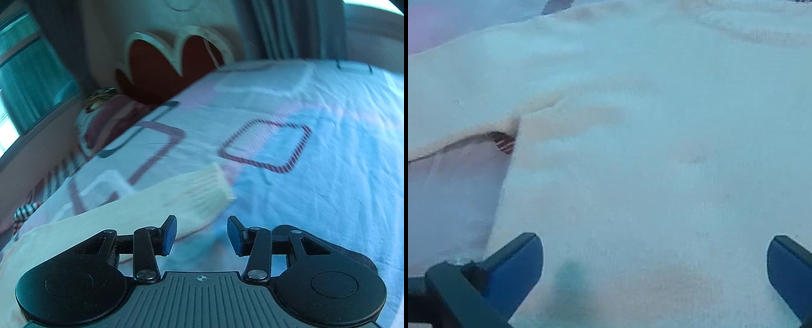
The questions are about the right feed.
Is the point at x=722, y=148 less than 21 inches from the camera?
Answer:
yes
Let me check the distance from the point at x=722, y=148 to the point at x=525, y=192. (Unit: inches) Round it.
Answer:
4
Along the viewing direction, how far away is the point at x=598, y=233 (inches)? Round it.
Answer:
8
